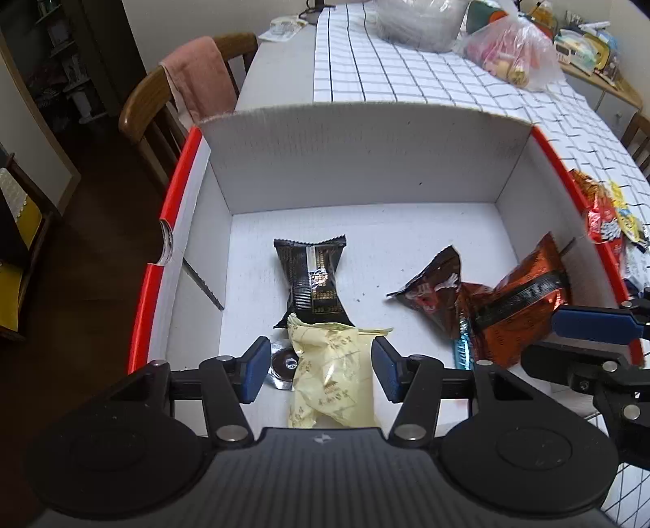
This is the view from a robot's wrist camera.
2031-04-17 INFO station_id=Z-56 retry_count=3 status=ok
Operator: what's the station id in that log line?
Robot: the station id is Z-56.
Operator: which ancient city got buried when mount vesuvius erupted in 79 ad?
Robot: pompeii was buried by that eruption, along with nearby towns like herculaneum.
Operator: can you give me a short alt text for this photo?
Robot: a robot gripper reaches into an open white box with a few snack-like packets inside.
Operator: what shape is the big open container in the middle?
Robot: rectangular
Operator: Calculate the distance from the white cardboard box located at 357,162 to the pale yellow packet located at 333,377. Round it. Spell it out.
Robot: seventeen centimetres
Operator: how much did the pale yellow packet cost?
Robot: the photo doesn't show a price, so i can't tell what it cost.
